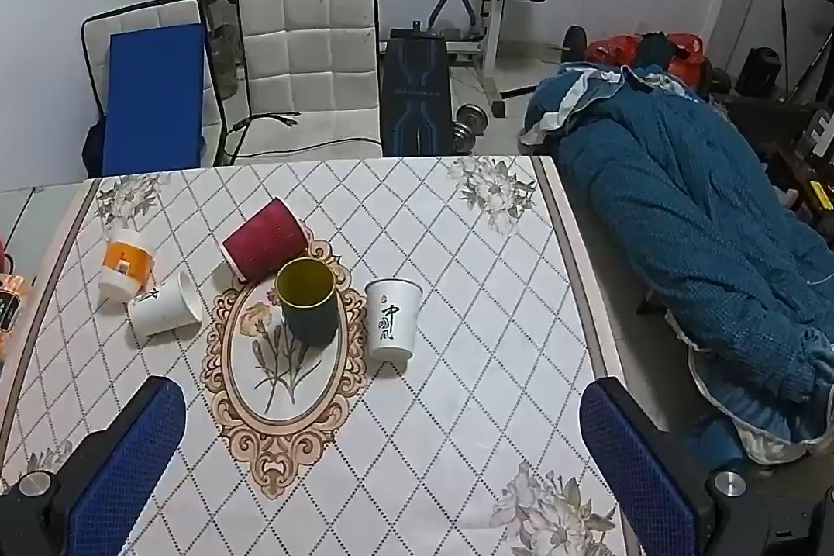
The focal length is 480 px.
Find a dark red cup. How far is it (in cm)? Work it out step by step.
Position in the image: (270, 236)
Endpoints: (232, 269), (297, 220)
Span in the image = sqrt((297 - 232)**2 + (269 - 220)**2) = 81 px
Actual span ~ 11.0 cm
Distance from the camera = focal length * actual span / span in the image = 480 * 11.0 / 81 = 65.2 cm
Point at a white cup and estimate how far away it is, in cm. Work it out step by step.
Position in the image: (391, 299)
Endpoints: (382, 360), (396, 279)
Span in the image = sqrt((396 - 382)**2 + (360 - 279)**2) = 82 px
Actual span ~ 10.0 cm
Distance from the camera = focal length * actual span / span in the image = 480 * 10.0 / 82 = 58.5 cm
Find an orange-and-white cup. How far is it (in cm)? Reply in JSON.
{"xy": [129, 253], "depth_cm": 61.3}
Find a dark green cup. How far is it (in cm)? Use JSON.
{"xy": [305, 289], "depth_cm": 56.9}
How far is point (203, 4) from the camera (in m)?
1.19
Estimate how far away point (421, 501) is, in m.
0.48
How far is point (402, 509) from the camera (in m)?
0.47
